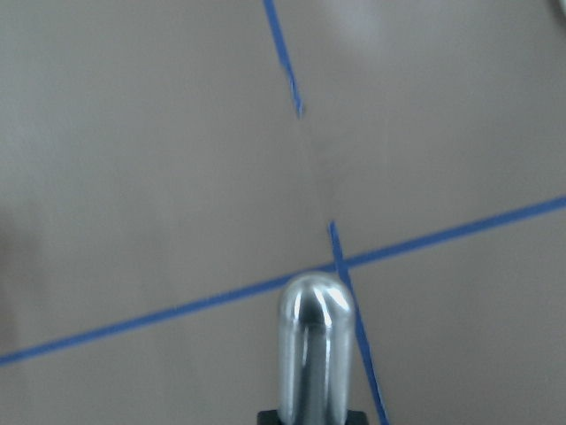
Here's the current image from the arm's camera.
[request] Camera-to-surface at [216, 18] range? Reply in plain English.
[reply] The photo places the surface at [216, 18] at a depth of 0.337 m.
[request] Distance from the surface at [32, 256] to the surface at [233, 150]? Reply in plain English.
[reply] The actual distance between the surface at [233, 150] and the surface at [32, 256] is close to 0.201 m.
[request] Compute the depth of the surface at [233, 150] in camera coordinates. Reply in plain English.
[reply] Looking through the camera, the surface at [233, 150] is about 0.339 m away.
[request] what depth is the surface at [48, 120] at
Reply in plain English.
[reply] The surface at [48, 120] lies at roughly 0.356 m from the camera.
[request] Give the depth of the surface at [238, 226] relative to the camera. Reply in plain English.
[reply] The surface at [238, 226] is at a depth of 0.340 m.
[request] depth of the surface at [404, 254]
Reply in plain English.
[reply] From the viewpoint of this photo, the surface at [404, 254] is 0.326 m away.
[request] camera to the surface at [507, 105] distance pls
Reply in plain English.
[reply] The distance between the lens and the surface at [507, 105] is 0.317 m.
